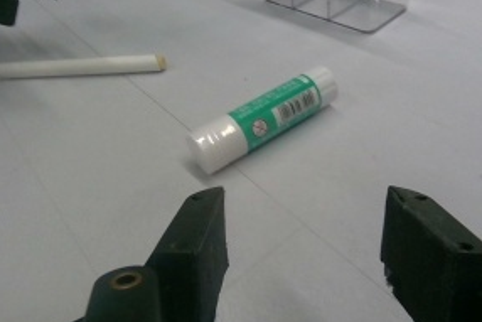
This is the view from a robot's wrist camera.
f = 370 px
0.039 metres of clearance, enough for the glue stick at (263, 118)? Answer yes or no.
yes
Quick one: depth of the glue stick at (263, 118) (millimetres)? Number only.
206
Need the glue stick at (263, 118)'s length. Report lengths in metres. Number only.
0.10
